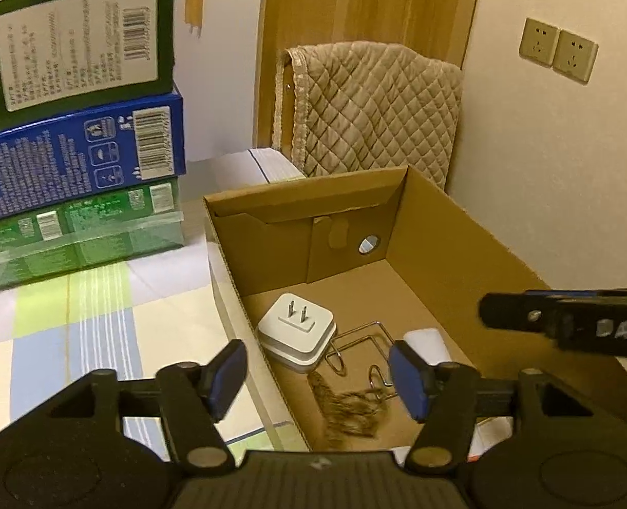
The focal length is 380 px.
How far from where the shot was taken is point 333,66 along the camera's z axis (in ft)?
1.87

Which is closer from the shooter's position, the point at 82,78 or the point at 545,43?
the point at 82,78

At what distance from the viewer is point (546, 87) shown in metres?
0.62

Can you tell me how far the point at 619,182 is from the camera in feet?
1.78

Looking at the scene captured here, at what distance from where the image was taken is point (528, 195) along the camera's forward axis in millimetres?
736

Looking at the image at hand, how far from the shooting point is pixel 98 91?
0.29m

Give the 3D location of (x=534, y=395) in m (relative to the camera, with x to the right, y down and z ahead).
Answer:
(0.053, 0.034, 0.076)

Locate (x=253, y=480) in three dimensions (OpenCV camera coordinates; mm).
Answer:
(-10, 37, 55)

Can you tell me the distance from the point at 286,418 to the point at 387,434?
0.15 m

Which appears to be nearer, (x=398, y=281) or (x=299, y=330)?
(x=299, y=330)

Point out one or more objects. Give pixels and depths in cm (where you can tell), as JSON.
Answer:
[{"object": "bent wire hook", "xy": [365, 347]}, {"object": "checked tablecloth", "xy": [47, 329], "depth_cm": 32.5}, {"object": "white plug adapter", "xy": [296, 330], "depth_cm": 33.3}, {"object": "open cardboard box", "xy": [458, 237], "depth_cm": 33.8}, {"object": "patterned hair clip", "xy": [347, 409], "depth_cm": 30.9}, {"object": "white block", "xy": [424, 342]}]

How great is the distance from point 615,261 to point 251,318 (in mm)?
692

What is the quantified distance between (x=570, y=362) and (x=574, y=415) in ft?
0.73

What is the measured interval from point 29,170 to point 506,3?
34.77 inches

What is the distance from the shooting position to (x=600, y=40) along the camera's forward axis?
0.47m

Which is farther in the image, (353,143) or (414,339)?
(353,143)

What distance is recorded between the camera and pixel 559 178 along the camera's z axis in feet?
2.16

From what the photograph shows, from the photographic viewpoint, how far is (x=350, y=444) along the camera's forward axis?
0.28 m
